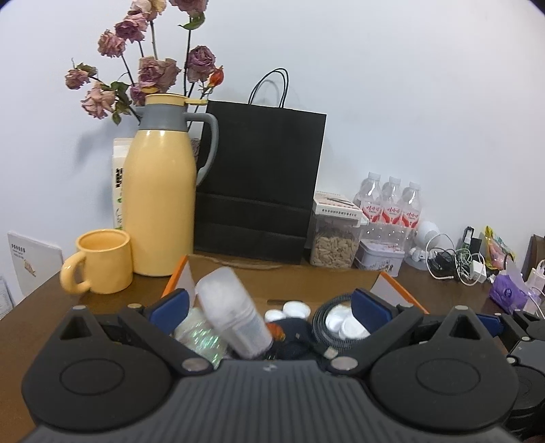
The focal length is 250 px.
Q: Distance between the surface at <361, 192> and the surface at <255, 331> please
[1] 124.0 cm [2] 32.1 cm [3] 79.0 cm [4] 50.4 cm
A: 4
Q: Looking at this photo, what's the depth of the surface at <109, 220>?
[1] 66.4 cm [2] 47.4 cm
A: 1
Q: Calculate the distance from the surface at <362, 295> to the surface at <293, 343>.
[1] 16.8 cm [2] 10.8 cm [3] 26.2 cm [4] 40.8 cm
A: 1
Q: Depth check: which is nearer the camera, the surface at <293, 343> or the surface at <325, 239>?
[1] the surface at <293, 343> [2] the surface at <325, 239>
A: 1
